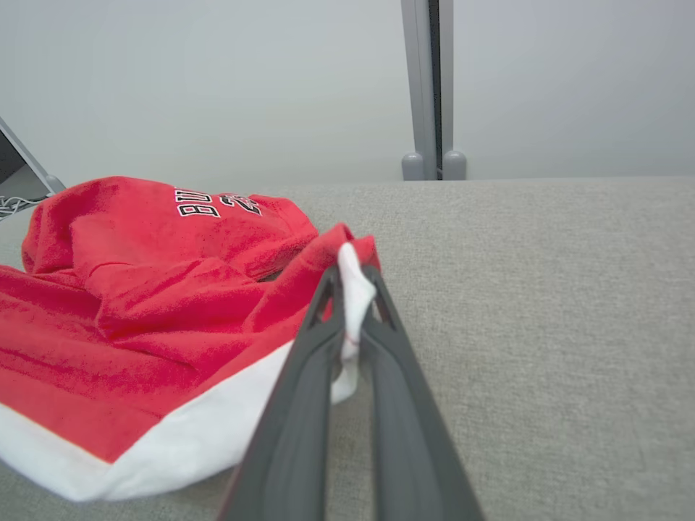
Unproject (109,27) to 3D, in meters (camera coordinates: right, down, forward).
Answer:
(-0.408, -0.400, 0.591)

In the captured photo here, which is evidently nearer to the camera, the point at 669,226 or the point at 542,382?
the point at 542,382

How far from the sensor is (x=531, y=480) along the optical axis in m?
0.146

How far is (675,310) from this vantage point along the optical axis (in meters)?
0.186

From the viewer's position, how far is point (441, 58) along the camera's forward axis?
0.492m

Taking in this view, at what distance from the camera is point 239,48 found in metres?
0.558

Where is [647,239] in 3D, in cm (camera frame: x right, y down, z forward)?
(20.3, -1.4, 22.9)

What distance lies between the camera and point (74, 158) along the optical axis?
0.867 meters

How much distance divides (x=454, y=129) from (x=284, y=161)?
0.325m

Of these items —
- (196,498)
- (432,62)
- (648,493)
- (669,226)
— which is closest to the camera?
(648,493)

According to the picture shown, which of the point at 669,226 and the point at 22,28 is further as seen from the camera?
the point at 22,28

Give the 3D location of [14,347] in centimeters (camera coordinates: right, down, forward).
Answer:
(-14.5, 3.8, 15.2)

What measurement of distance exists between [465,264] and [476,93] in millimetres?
382

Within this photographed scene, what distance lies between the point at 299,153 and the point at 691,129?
60.7cm

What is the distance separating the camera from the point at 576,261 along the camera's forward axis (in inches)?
8.85

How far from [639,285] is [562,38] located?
390 millimetres

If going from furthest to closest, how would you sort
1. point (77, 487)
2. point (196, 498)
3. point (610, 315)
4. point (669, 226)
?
point (669, 226) > point (610, 315) > point (196, 498) > point (77, 487)

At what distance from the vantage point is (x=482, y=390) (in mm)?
176

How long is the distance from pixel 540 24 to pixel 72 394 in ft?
1.893

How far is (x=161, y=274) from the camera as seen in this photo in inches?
7.21

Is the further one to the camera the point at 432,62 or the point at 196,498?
the point at 432,62

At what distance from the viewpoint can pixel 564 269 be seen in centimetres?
22.2

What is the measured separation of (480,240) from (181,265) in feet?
0.651
